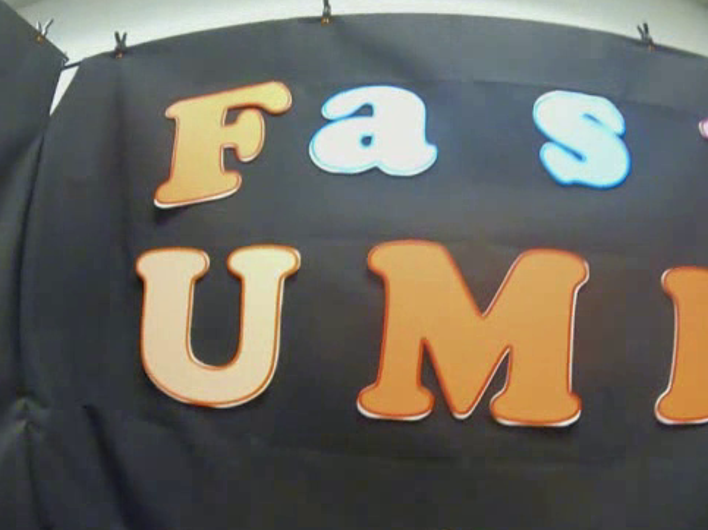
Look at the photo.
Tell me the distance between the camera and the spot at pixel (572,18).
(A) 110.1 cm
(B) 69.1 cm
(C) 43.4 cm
A
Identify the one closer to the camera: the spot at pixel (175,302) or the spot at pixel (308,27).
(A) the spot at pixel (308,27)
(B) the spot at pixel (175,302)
B
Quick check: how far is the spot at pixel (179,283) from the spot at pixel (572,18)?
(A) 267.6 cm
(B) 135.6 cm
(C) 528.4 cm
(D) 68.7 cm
B
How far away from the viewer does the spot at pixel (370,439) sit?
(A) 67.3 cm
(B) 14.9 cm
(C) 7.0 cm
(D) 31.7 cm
A
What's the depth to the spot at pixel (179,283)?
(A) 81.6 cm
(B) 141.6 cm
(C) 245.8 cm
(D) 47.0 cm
A
